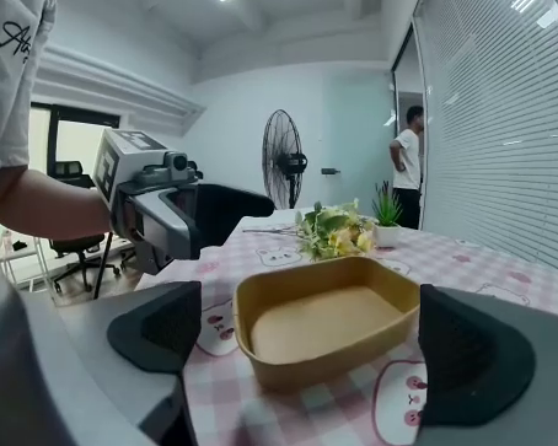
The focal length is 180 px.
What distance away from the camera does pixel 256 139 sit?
242.1 centimetres

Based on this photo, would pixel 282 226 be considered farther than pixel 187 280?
Yes

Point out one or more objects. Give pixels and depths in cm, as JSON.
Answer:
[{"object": "fan", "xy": [283, 166], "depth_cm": 135.3}]

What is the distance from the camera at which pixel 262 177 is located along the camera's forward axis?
2.530 meters

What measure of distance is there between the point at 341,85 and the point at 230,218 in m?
2.522

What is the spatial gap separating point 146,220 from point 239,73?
3.150 m

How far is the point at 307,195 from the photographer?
2.389m

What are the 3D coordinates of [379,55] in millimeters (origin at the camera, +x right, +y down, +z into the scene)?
(1264, -2168, 1612)

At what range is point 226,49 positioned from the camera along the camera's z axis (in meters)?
2.260

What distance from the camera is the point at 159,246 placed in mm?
132

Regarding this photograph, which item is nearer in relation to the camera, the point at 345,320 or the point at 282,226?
the point at 345,320

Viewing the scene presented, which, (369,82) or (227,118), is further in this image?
(227,118)

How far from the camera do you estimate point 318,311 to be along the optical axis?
20.0cm

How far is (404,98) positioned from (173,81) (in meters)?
3.424

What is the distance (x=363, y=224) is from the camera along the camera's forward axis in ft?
1.167

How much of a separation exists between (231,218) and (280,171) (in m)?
1.205

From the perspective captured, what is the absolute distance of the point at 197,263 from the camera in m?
0.332

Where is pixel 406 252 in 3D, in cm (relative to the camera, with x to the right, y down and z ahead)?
(25.1, 6.6, 32.2)
